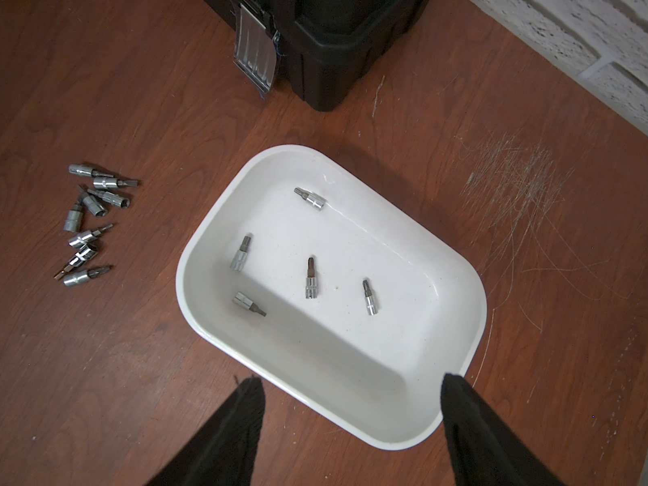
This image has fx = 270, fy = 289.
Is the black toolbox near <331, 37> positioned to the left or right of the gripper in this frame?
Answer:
Left, no doubt.
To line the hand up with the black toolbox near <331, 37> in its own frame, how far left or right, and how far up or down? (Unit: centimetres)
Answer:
The gripper should go 1.9 cm to the left and 12.2 cm up.
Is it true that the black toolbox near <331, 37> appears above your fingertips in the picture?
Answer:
Yes.
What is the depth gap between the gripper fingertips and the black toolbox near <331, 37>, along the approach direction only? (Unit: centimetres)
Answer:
That'd be 17.6 cm.
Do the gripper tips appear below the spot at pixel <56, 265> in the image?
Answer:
Yes.
